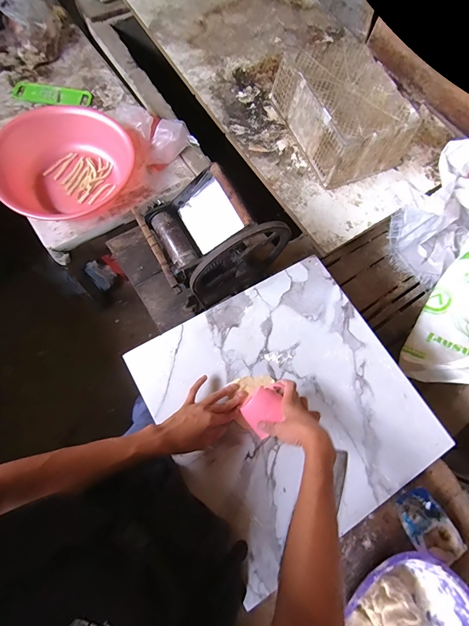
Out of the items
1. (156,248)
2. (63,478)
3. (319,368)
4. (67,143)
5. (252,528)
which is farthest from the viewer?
(67,143)

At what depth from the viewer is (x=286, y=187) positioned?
1.067 m

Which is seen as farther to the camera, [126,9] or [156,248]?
[126,9]

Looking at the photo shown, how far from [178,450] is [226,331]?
254 mm

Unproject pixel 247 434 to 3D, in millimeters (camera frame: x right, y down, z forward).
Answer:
(26, 236, 593)

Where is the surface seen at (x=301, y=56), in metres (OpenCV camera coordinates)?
(0.229, -0.878, 1.044)

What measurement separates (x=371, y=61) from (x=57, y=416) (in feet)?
6.056

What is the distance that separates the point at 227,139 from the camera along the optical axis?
111.5cm

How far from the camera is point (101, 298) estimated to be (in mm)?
1499

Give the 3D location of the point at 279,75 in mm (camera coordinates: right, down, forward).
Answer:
(164, -855, 1101)

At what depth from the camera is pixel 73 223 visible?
0.983 m

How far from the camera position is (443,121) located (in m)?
1.229

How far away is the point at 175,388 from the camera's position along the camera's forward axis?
0.614m

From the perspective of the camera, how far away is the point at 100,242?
1.043 meters

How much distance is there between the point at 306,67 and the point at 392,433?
1.150m

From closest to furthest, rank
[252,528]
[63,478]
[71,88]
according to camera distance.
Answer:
[63,478] → [252,528] → [71,88]

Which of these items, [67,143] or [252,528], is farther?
[67,143]

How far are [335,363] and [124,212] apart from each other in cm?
83.2

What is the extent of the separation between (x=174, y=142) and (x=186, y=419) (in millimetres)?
967

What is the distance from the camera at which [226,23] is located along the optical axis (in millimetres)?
1302

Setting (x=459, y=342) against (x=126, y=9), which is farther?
(x=126, y=9)

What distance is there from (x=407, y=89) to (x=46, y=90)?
1445mm

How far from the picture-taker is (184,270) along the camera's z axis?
681mm
